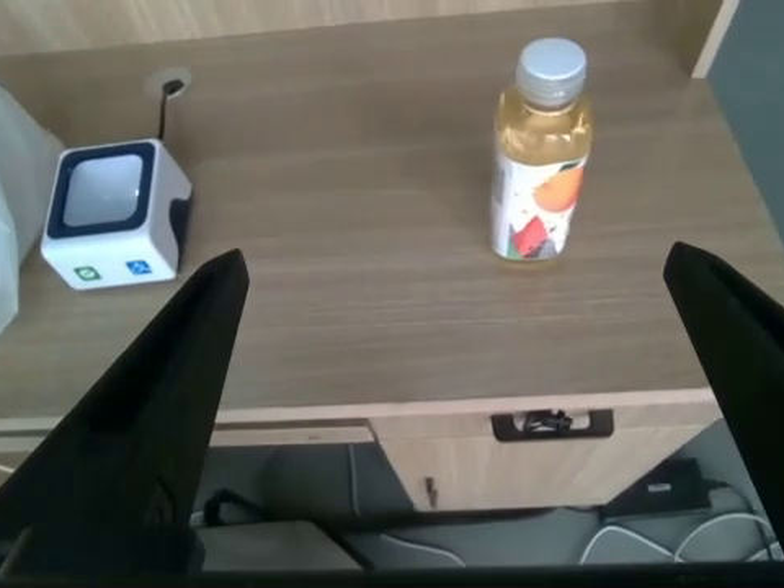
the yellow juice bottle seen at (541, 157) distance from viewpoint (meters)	0.335
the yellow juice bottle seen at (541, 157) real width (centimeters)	5.9
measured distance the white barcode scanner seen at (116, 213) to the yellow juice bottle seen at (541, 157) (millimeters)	344
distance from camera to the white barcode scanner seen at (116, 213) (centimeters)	44.4
